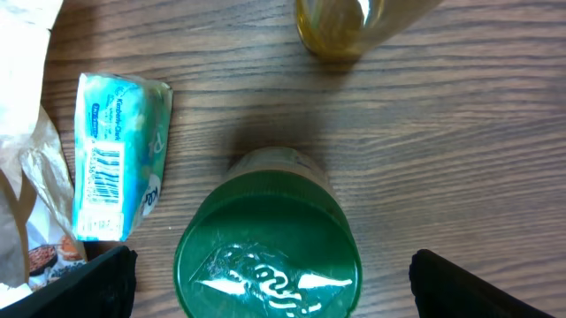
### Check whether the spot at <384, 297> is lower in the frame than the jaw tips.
Yes

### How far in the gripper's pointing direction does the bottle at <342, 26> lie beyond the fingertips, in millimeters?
44 mm

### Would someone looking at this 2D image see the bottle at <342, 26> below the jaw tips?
No

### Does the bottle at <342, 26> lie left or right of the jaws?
Right

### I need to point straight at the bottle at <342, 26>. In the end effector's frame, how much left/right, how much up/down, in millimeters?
Right by 23 mm; up by 72 mm

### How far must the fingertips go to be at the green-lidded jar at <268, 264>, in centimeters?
0.4 cm

